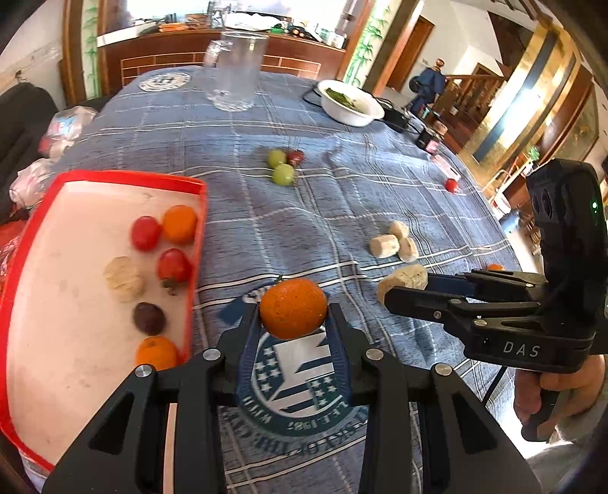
range to the round orange tangerine at [293, 313] = 4.1 inches
